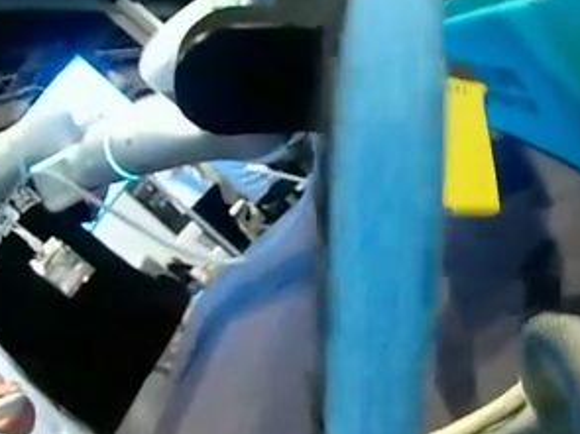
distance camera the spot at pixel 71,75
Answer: 65.0 inches
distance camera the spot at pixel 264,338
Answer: 19.2 inches
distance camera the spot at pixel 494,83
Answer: 12.6 inches
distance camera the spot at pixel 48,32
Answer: 192.2 inches
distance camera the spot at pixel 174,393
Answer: 24.2 inches
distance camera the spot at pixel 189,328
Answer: 32.5 inches
